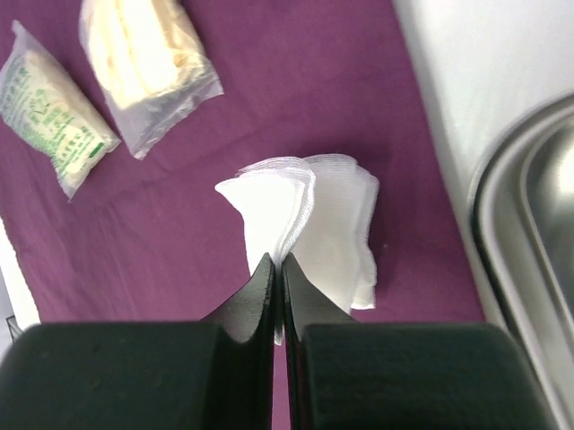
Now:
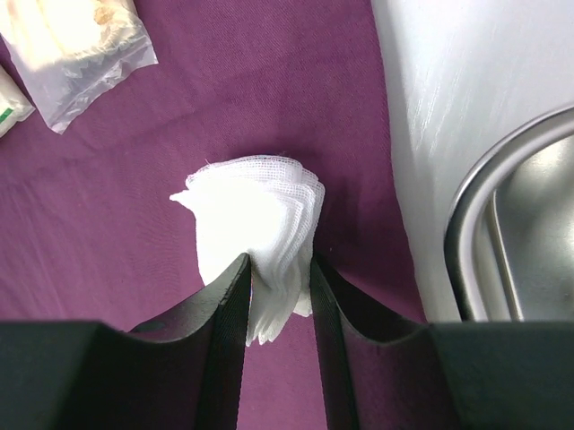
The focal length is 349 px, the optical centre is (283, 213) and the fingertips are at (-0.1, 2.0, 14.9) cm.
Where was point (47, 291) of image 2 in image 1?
[125, 301]
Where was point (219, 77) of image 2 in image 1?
[274, 101]
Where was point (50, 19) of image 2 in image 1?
[139, 67]
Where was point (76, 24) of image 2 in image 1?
[159, 69]
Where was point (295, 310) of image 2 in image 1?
[353, 305]
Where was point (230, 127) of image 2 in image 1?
[286, 142]
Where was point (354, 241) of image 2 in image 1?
[408, 231]
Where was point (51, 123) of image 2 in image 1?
[134, 151]
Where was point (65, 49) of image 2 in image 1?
[149, 89]
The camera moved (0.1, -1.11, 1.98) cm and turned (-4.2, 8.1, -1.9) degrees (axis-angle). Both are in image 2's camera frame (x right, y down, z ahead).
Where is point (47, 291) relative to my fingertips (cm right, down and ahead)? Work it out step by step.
In image 1: (125, 301)
Lens distortion: small
Without the rotation = (125, 301) rotated by (4.2, -8.1, 1.9) degrees = (62, 274)
Disparity in y = 274 − 291 = -17 px
Pixels from centre = 274 − 213 = 61 px
Depth = (focal length × move down − pixels from centre × move ahead) ÷ disparity = (349 × (-1.11) − 61 × 1.98) ÷ (-17) = (-387.39 − 120.78) ÷ (-17) = -508.17 ÷ (-17) = 29.9 cm
Right of the camera ≈ -20.5 cm
Down from the camera ≈ 6.8 cm
Offset = (right, down, depth) − fingertips = (-20.5, 6.8, 29.9) − (-0.1, 2.0, 14.9) = (-20.4, 4.8, 15.0) cm
Between the fingers? no
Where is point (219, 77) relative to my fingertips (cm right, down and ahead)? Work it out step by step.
In image 1: (274, 101)
Lens distortion: small
Without the rotation = (274, 101) rotated by (4.2, -8.1, 1.9) degrees = (228, 69)
Disparity in x = 228 − 219 = 9 px, too small to triangulate
Depth by eye ≈ 14.2 cm
Right of the camera = (x − centre x) × depth ÷ focal length = (219 − 283) × 14.2 ÷ 349 = -2.6 cm
Down from the camera = (y − centre y) × depth ÷ focal length = (77 − 213) × 14.2 ÷ 349 = -5.5 cm
Offset = (right, down, depth) − fingertips = (-2.6, -5.5, 14.2) − (-0.1, 2.0, 14.9) = (-2.5, -7.5, -0.7) cm
Between the fingers? no
